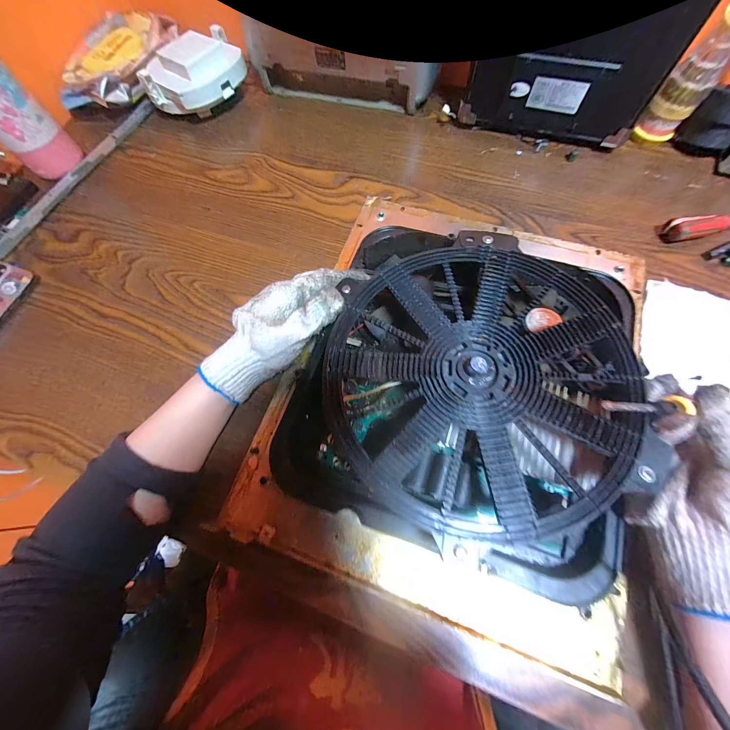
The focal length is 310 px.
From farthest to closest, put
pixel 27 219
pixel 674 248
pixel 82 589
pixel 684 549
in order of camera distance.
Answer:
pixel 27 219
pixel 674 248
pixel 82 589
pixel 684 549

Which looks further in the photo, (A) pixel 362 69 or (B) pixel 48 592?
(A) pixel 362 69

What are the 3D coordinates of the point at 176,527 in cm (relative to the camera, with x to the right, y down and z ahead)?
(-16.8, 14.5, 27.6)

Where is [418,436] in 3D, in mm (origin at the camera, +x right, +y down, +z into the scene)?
(39, 52, 225)

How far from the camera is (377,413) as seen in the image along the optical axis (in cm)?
28.7

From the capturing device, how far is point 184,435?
0.856 feet

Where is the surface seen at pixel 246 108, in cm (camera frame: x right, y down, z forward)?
(-18.1, -39.0, 46.9)

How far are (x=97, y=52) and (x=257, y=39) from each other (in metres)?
0.23

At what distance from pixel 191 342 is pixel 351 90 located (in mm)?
447

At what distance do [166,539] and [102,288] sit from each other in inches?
11.22

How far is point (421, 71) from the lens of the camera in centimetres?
40.6

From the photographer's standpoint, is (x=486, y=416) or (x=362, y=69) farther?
(x=362, y=69)

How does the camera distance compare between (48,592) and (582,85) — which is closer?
(48,592)

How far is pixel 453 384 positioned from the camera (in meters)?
0.24

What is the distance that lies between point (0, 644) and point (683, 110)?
0.79 metres

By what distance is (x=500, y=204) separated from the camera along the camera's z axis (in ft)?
1.26

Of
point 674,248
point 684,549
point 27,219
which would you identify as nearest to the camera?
point 684,549

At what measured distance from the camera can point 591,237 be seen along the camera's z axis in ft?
1.18

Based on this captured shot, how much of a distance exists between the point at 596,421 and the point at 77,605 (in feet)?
1.30

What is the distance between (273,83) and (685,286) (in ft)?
1.99

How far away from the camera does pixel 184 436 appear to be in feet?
0.86

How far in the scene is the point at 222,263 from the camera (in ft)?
1.21

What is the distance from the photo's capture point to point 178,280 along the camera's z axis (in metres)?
0.36
